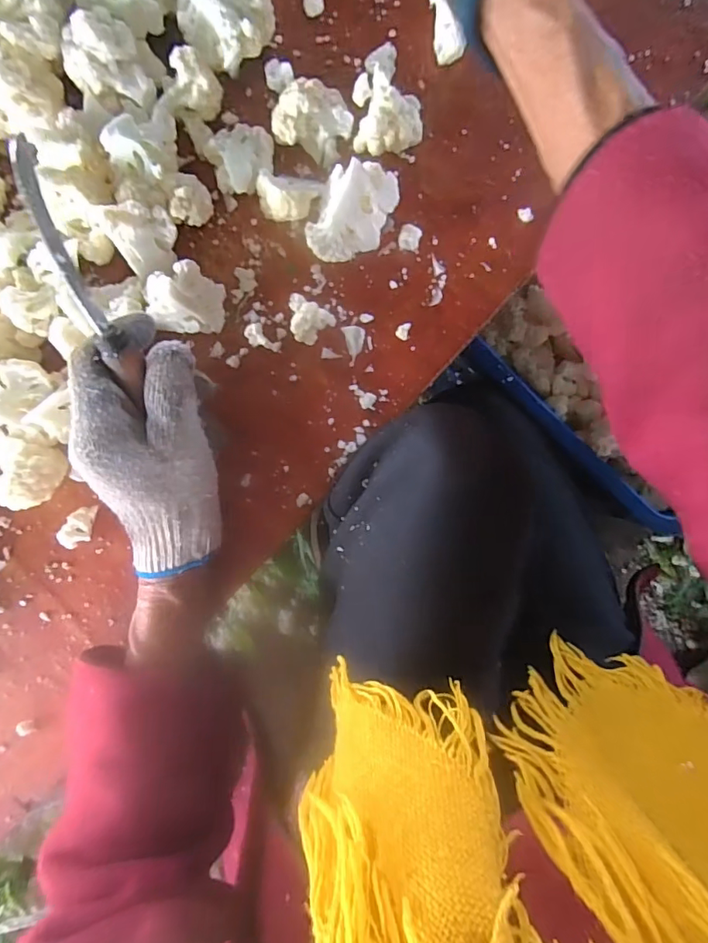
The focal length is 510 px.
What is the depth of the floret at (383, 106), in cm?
33.9
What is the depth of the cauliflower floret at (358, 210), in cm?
33.1
